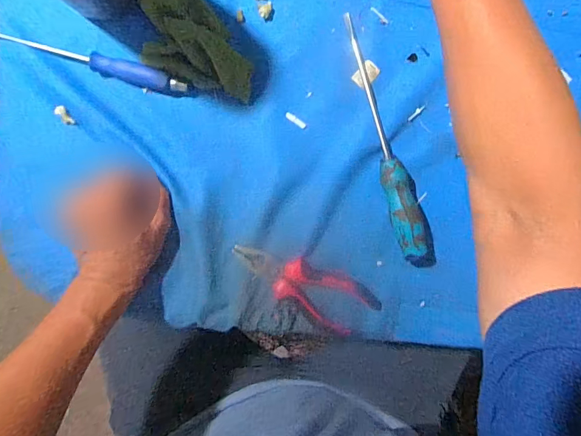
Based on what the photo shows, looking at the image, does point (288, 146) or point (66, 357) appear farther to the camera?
point (288, 146)

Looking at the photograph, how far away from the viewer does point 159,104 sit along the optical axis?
1.270ft

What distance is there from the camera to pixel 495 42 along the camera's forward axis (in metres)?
0.251

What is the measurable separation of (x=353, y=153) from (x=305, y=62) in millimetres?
103

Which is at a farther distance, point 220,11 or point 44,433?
point 220,11

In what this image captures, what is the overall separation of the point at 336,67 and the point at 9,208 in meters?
0.358

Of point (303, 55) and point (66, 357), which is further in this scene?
point (303, 55)

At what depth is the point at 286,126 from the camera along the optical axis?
0.386 metres

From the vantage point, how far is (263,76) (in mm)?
379

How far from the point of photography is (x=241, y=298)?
40.9 centimetres

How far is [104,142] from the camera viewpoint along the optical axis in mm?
389

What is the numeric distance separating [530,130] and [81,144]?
0.392 m

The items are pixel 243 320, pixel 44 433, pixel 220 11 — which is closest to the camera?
pixel 44 433

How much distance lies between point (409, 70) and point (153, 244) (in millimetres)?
309

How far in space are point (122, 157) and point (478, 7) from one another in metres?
0.337

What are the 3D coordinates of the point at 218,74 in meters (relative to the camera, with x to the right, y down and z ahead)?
(-0.069, -0.138, 0.372)

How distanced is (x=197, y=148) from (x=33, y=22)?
0.185 metres

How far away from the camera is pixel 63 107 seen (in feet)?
1.263

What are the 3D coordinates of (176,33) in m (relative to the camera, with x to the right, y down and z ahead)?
(-0.103, -0.168, 0.355)

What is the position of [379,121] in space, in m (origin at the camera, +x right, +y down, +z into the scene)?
(0.090, -0.097, 0.374)

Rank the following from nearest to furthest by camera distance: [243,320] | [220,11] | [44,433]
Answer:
[44,433]
[220,11]
[243,320]

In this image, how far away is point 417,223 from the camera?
1.289ft

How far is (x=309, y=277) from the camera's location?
0.393 metres
